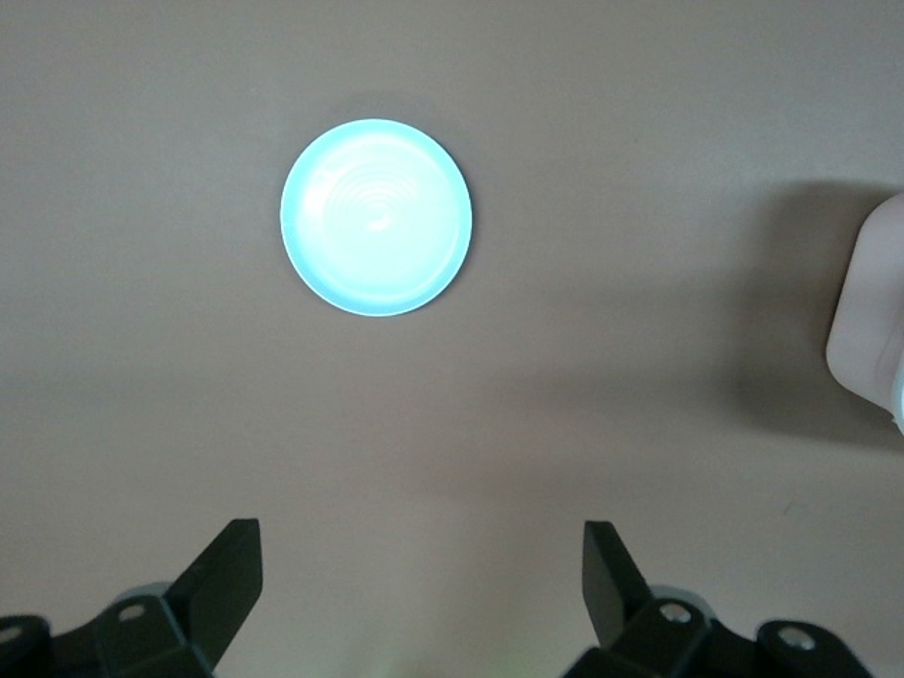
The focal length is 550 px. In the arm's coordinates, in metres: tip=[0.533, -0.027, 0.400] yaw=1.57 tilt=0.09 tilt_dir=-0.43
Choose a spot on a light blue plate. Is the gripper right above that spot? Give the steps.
Light blue plate: pixel (377, 215)
Going straight down, the gripper lands at: (461, 338)
Offset right in the picture ≈ -0.080 m
Offset up in the picture ≈ 0.126 m
Picture right, in the arm's axes = (cos(yaw), sin(yaw)) = (cos(1.57), sin(1.57)) = (0.001, 1.000)
Picture up, in the arm's axes = (-sin(yaw), cos(yaw)) = (-1.000, 0.001)
Move = offset right · picture right + offset up · picture up = -0.080 · (0.001, 1.000) + 0.126 · (-1.000, 0.001) = (-0.126, -0.080) m
Target = tip + move = (0.533, -0.027) + (-0.126, -0.080) = (0.407, -0.107) m
Distance to move = √((-0.126)² + (-0.080)²) = 0.149 m
Lined up (within 0.02 m)? 0.149 ≥ 0.02, so no
